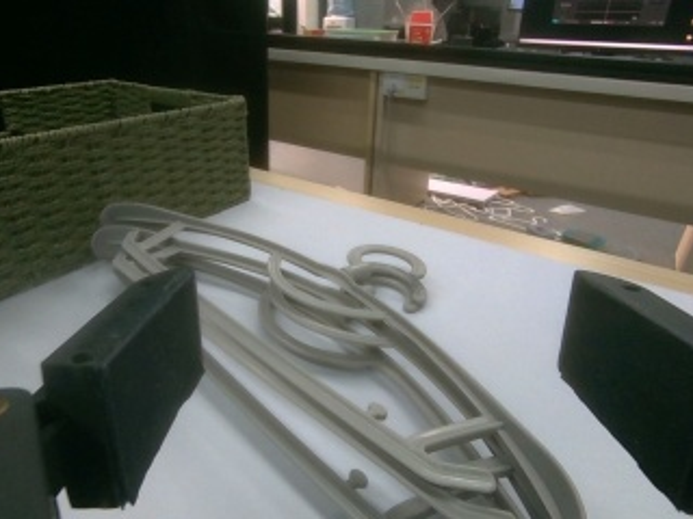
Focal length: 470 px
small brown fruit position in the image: can't see any small brown fruit
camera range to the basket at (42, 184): 37cm
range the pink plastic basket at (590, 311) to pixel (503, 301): no pink plastic basket visible
